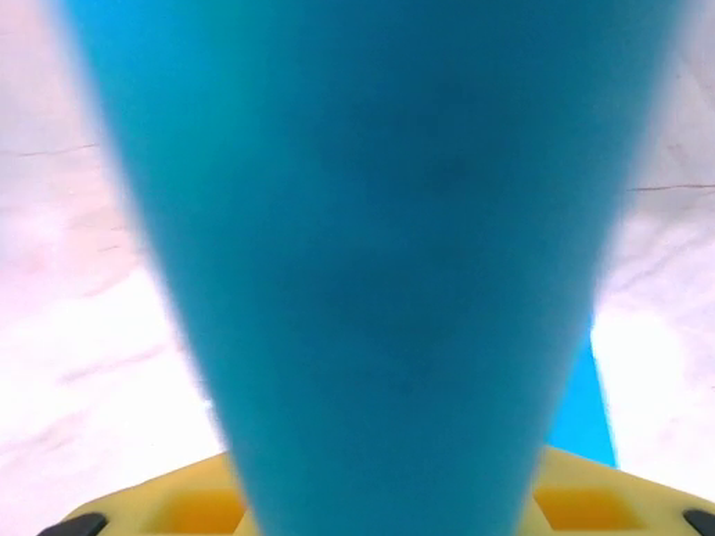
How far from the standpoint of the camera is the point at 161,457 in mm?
213

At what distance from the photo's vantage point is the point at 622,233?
0.365 feet

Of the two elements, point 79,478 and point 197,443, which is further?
point 79,478

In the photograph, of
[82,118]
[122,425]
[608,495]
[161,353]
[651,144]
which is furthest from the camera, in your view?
[122,425]

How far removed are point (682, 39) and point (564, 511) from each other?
87 millimetres

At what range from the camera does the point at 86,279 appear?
7.25 inches

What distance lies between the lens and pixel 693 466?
13.7cm

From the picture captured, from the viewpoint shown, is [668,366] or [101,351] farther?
[101,351]

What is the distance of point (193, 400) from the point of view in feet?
0.631

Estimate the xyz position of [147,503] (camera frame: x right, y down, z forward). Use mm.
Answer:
(-25, 28, 68)

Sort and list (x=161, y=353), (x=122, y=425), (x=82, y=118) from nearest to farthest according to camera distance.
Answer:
1. (x=82, y=118)
2. (x=161, y=353)
3. (x=122, y=425)

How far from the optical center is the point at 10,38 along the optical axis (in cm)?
15.2

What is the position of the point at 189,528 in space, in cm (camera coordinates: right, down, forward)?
(-2.2, 3.3, 7.2)

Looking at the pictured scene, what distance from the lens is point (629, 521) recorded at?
62 millimetres

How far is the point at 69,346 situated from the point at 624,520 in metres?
0.195

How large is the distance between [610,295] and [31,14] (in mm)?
166

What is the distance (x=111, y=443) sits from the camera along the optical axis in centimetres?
22.0

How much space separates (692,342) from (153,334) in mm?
158

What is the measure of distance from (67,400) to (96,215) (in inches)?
3.54

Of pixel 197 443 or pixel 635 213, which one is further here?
pixel 197 443

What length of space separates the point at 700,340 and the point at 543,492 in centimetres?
7.9

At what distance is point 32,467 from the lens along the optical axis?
0.816ft

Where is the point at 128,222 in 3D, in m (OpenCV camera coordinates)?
(-0.069, -0.014, 0.167)
